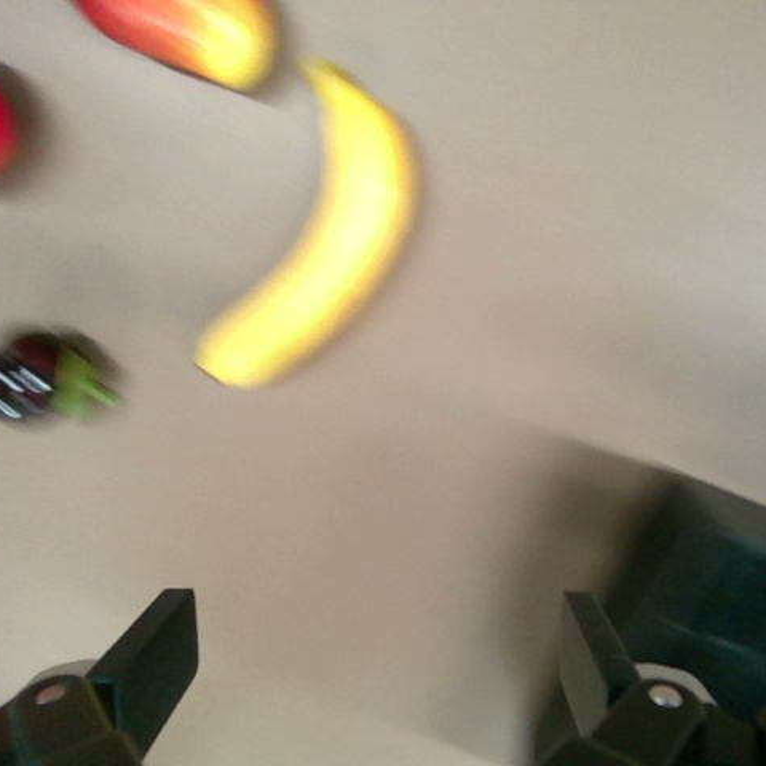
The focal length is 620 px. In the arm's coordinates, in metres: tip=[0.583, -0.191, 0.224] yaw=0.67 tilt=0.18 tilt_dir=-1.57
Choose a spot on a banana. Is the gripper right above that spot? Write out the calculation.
Banana: at (323, 240)
Where the gripper would land: (442, 404)
Error right in the picture ~ -0.060 m
Error up in the picture ~ 0.101 m
Picture right, in the arm's axes = (cos(yaw), sin(yaw)) = (cos(0.67), sin(0.67)) = (0.784, 0.621)
Picture up, in the arm's axes = (-sin(yaw), cos(yaw)) = (-0.621, 0.784)
Move = error right * picture right + error up * picture up = -0.060 * (0.784, 0.621) + 0.101 * (-0.621, 0.784) = (-0.110, 0.042) m
Target = tip + move = (0.583, -0.191) + (-0.110, 0.042) = (0.473, -0.149) m
Distance to move = sqrt((-0.110)**2 + 0.042**2) = 0.118 m
Lined up (within 0.02 m)? 0.118 >= 0.02, so no
